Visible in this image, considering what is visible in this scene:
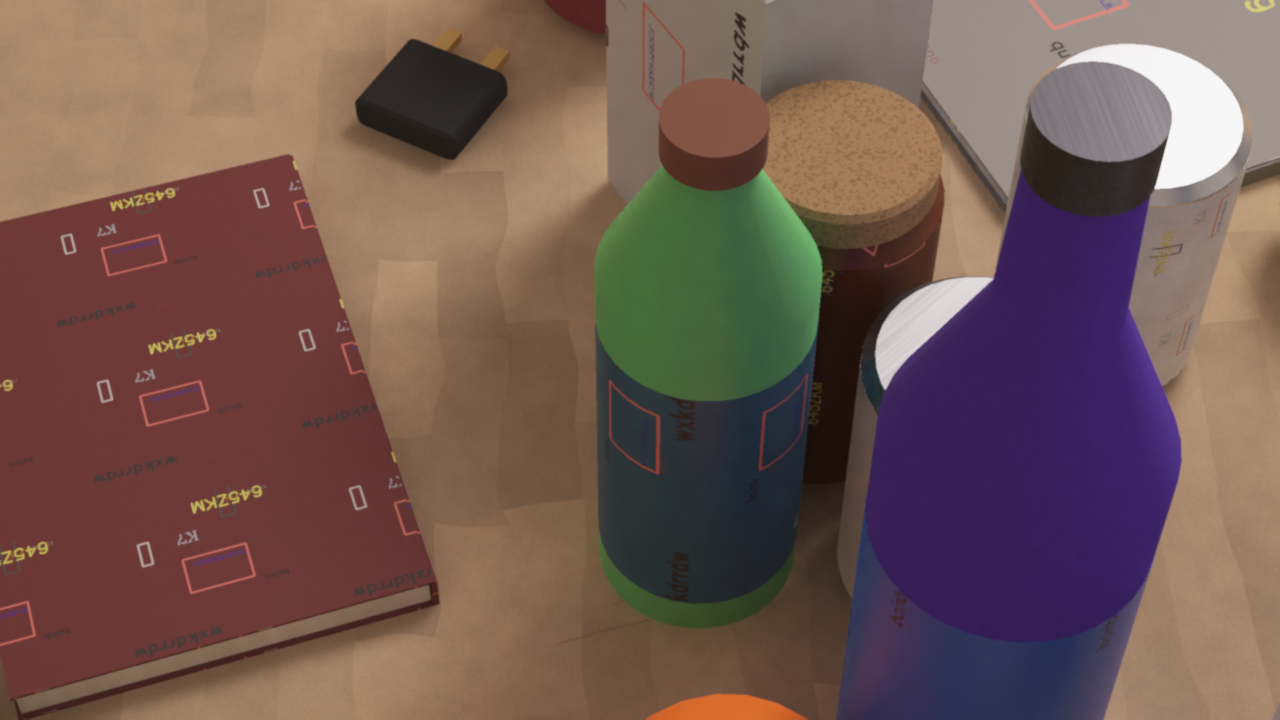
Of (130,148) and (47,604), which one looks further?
(130,148)

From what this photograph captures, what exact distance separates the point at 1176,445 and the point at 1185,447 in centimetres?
24.5

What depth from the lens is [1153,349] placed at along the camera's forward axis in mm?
803

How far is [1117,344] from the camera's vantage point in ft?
1.771

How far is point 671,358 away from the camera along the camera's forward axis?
660 millimetres

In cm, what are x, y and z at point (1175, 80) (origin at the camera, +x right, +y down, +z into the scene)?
(17.7, -9.2, 77.2)

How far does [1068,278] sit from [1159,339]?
296 mm

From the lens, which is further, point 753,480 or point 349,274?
point 349,274

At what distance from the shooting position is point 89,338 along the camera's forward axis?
32.50 inches

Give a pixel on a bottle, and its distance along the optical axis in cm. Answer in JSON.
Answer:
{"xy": [704, 369], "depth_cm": 66.1}

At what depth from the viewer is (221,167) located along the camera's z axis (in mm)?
897

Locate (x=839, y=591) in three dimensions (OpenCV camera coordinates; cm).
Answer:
(6.6, 7.7, 77.7)

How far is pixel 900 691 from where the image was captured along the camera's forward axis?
630mm

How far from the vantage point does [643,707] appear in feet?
2.457

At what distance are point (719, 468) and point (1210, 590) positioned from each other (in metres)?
0.189

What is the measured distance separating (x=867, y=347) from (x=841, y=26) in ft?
0.349

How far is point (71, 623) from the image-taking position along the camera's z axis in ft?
2.465

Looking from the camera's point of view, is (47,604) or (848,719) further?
(47,604)
